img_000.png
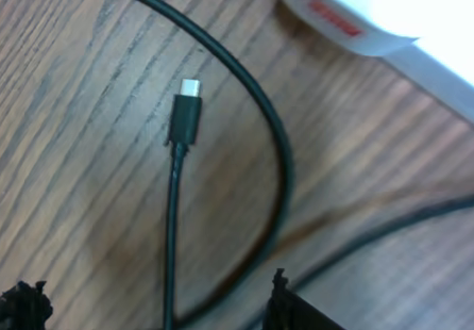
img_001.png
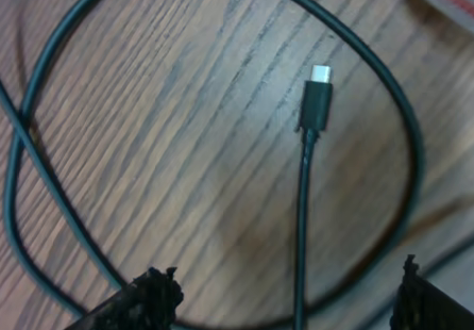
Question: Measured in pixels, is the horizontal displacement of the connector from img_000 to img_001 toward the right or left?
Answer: right

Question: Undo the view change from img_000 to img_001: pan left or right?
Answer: right

